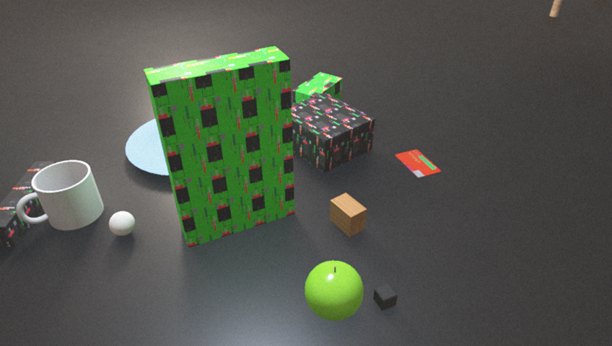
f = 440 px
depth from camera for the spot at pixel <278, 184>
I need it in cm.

approximately 72.2 cm

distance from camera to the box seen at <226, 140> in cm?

approximately 63.3 cm

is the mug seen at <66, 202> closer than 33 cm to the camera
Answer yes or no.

no

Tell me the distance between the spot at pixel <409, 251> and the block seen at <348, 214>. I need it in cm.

approximately 11.3 cm

